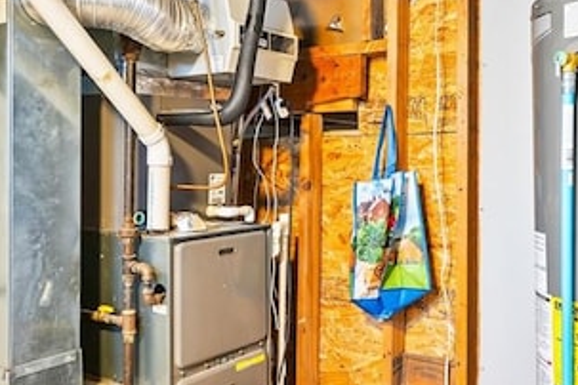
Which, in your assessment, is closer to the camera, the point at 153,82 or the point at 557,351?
the point at 557,351

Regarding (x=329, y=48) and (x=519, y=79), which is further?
(x=329, y=48)

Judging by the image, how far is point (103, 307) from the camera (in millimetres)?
2306

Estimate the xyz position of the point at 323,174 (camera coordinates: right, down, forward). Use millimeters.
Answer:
(160, -78, 2845)

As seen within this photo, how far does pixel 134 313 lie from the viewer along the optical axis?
7.18ft

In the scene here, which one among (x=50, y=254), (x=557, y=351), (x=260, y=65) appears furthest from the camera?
(x=260, y=65)

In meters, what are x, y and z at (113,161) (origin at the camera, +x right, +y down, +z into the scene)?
(-0.59, -0.11, 2.30)

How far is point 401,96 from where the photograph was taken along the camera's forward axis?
8.39 ft

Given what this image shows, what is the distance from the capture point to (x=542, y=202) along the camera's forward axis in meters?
1.54

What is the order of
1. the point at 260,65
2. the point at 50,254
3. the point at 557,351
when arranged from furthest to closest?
the point at 260,65 → the point at 50,254 → the point at 557,351

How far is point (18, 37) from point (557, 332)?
1.71 metres

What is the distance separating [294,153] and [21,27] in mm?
1248

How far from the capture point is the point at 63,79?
83.1 inches

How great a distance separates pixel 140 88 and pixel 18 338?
920 mm

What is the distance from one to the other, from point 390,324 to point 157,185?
1.08 metres

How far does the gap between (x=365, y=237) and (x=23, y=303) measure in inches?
47.0

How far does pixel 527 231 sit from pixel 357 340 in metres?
0.92

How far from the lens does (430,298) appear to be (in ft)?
8.37

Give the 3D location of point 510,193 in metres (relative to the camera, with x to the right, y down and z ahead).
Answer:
(0.81, 0.00, 2.27)

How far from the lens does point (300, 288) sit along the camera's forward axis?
2856 millimetres

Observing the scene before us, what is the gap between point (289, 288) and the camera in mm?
2816

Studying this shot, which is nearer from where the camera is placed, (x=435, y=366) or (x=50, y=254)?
(x=50, y=254)

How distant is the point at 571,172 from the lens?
4.65ft
